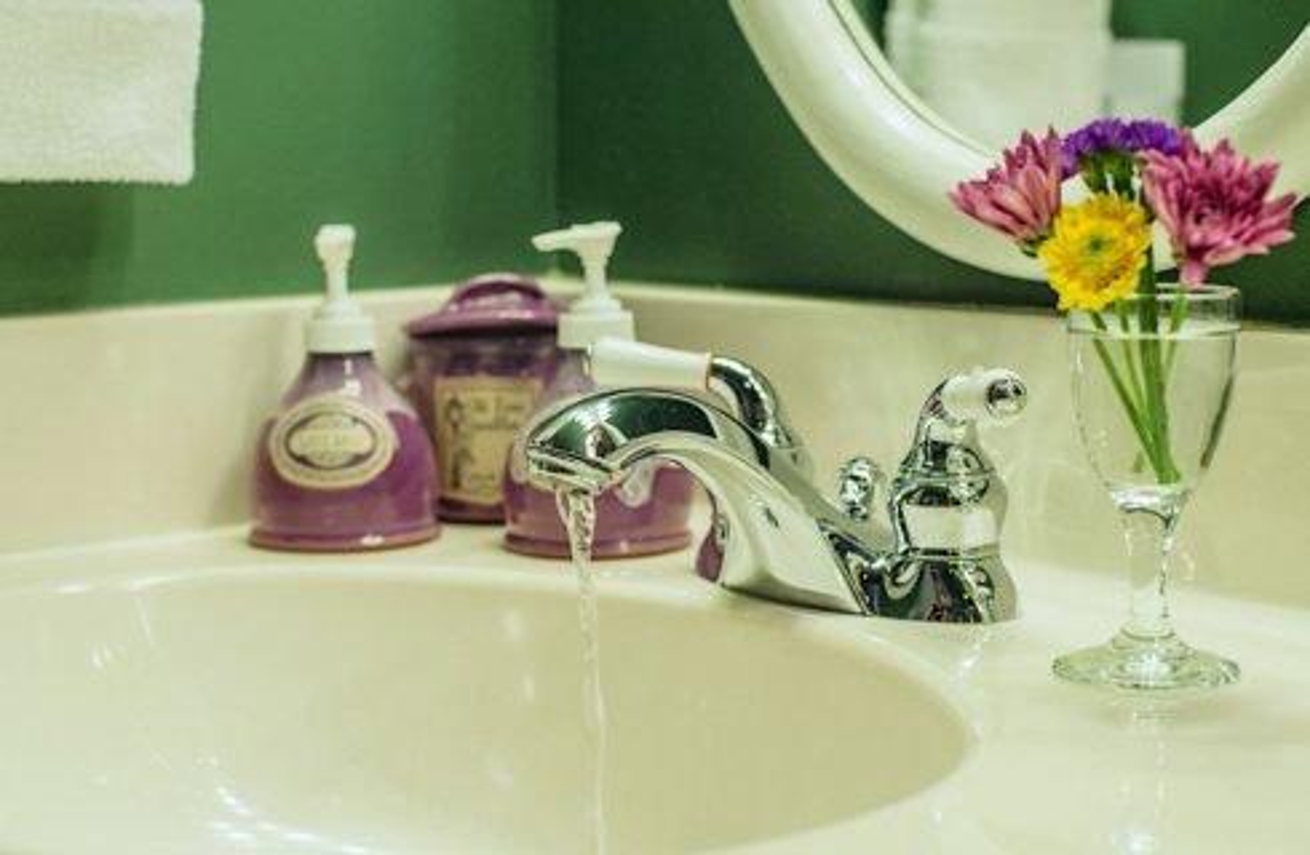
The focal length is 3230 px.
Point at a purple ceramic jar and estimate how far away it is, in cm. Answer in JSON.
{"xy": [479, 386], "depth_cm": 150.1}
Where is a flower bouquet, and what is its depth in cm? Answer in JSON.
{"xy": [1142, 335], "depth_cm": 118.1}
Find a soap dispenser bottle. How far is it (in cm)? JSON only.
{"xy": [648, 484], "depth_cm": 143.2}
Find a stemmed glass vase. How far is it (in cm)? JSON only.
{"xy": [1150, 458], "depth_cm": 119.5}
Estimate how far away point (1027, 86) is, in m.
1.376
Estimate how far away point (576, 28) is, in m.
1.627
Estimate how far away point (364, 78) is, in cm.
154.8
